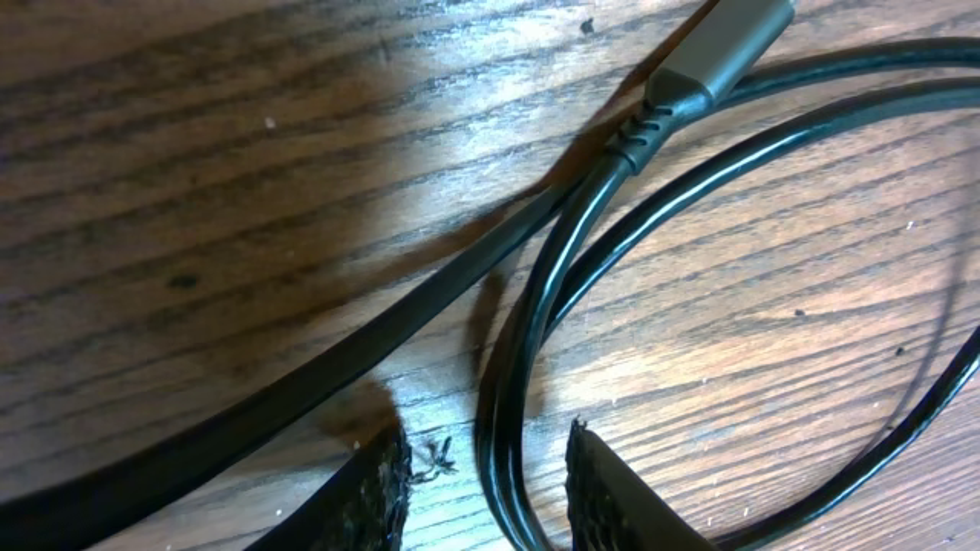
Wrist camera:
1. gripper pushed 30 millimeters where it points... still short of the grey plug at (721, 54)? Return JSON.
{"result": false}
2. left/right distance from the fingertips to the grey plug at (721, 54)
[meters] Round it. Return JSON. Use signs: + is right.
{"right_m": 0.04}
